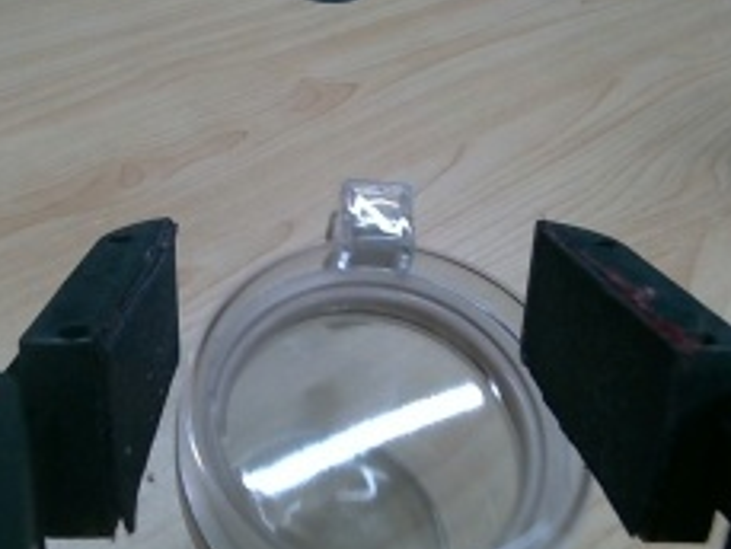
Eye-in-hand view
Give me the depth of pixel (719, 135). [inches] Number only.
14.5
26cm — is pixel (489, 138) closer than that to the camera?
No
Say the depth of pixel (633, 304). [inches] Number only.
3.3
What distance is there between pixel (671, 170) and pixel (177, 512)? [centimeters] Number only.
27.4
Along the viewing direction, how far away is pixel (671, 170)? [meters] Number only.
0.347
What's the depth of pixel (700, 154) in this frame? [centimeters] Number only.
35.7
